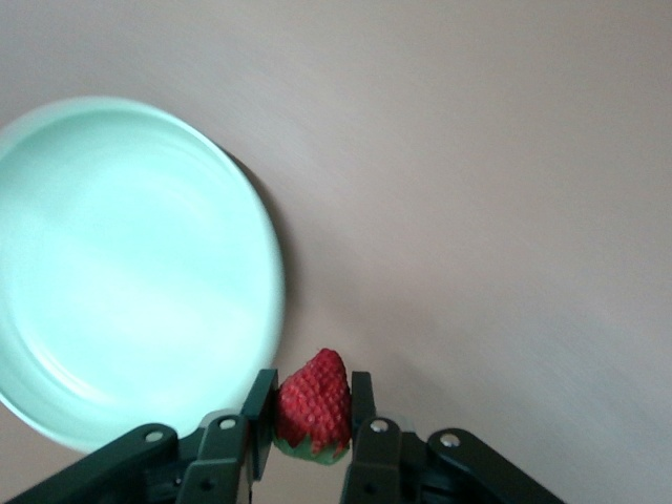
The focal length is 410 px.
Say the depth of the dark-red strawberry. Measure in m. 0.135
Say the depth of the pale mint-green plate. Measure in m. 0.246
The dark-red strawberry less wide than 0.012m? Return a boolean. False
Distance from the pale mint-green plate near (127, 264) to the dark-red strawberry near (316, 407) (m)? 0.170
